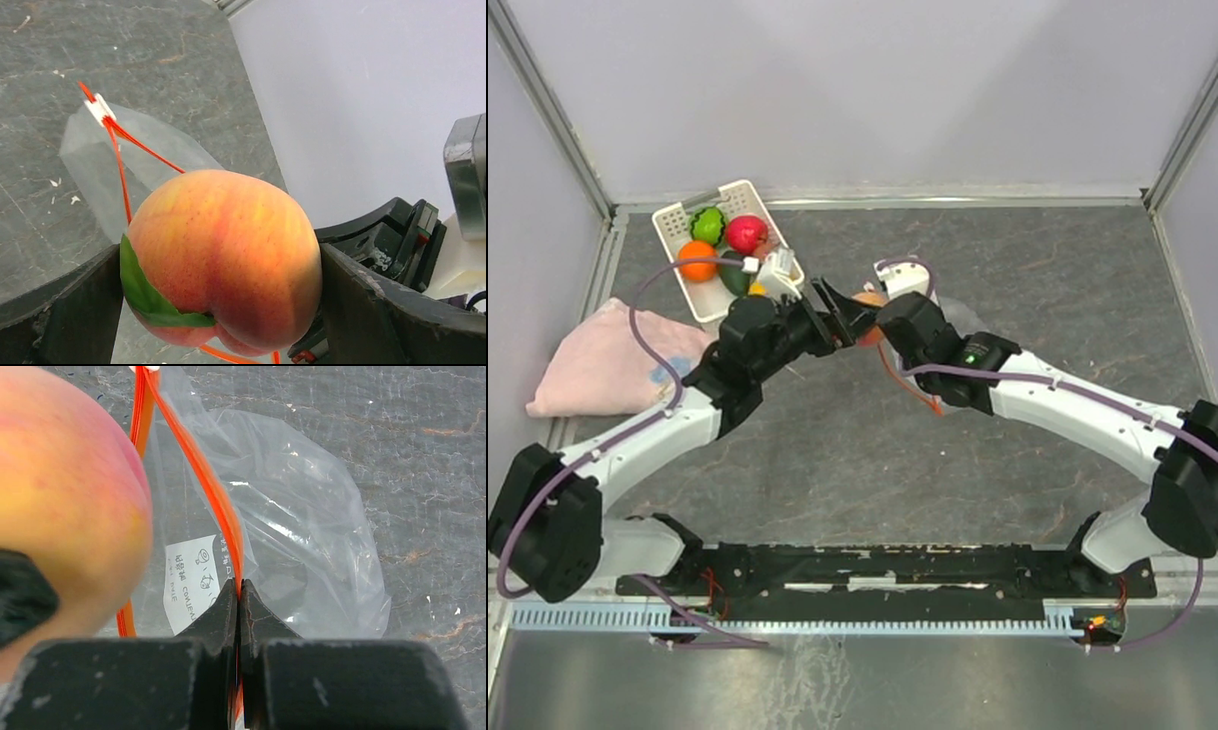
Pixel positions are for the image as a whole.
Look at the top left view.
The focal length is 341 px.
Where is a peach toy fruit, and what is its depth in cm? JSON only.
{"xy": [225, 258], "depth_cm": 10.4}
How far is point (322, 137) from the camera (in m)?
0.730
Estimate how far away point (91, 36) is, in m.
0.417
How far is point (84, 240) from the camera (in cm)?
33.8
